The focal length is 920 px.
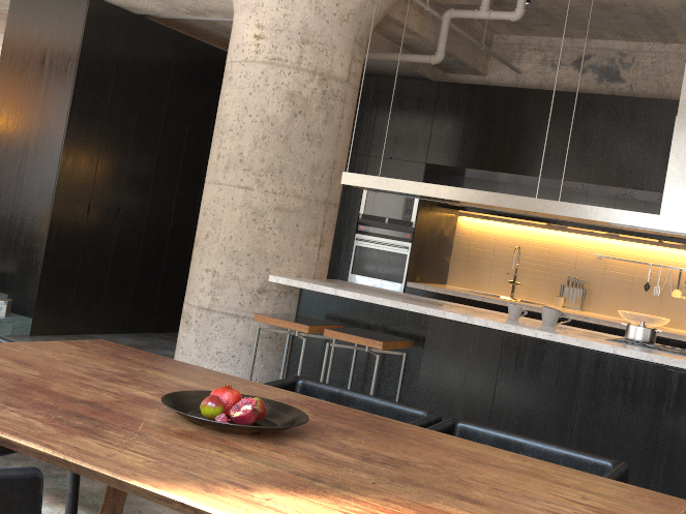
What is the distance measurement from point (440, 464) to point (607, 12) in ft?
22.3

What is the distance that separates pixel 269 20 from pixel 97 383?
445 centimetres

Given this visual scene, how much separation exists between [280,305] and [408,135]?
10.2ft

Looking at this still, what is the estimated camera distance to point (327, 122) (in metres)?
7.01

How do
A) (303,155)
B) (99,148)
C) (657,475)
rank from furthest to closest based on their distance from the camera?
(99,148) → (303,155) → (657,475)

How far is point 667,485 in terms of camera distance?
5.28 meters

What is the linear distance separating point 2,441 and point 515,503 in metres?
1.28

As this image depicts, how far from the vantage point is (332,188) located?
23.5 feet

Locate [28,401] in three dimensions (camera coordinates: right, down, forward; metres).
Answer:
(-0.87, 0.40, 2.64)

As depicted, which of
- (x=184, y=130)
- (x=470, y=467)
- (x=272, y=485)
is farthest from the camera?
(x=184, y=130)

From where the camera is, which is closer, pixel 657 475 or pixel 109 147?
pixel 657 475

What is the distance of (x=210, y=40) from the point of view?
398 inches

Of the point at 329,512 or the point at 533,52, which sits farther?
the point at 533,52

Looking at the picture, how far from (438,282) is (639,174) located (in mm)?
2665

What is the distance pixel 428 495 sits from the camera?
231 centimetres

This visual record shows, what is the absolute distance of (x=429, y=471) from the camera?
2556 mm

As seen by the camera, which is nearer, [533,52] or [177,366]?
[177,366]

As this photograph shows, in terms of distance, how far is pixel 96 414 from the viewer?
8.58 feet

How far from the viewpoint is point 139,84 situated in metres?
8.78

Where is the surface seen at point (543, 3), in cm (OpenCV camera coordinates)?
(190, -240, 850)

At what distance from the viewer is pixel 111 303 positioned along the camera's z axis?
353 inches

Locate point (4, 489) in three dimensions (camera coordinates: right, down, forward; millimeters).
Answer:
(-766, 528, 2170)

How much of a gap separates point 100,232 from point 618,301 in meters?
5.10
